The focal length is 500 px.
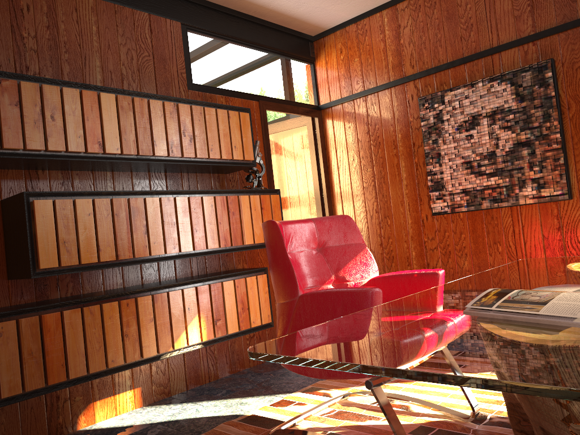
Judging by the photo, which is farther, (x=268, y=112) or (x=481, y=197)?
(x=268, y=112)

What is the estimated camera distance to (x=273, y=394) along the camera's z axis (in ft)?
9.28

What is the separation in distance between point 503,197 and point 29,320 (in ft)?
9.25

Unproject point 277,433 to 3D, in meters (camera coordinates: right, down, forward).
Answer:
(-0.05, 0.93, 2.16)

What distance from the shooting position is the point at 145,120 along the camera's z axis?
271cm

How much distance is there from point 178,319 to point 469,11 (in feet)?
9.14

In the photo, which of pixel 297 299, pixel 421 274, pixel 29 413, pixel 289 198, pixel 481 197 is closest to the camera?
pixel 297 299

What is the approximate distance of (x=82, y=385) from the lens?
263 cm

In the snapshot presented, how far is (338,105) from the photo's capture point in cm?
424

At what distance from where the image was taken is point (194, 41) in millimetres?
3457

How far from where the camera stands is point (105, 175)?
9.36ft

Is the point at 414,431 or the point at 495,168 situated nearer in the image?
the point at 414,431

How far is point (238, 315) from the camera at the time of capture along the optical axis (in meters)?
3.05

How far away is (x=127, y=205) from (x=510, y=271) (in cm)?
184

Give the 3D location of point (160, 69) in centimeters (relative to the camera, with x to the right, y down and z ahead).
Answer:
(-83, -94, 320)

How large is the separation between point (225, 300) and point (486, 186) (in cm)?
188

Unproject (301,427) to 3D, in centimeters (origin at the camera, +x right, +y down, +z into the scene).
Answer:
(5, 96, 229)

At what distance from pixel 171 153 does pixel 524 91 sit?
2.21 metres

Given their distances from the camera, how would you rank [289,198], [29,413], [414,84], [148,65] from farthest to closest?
[289,198] → [414,84] → [148,65] → [29,413]

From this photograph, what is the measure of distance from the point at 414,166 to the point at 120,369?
248 cm

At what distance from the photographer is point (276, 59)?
4.05 meters

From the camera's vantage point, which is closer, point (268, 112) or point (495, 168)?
point (495, 168)

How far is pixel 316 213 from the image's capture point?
4.36 metres
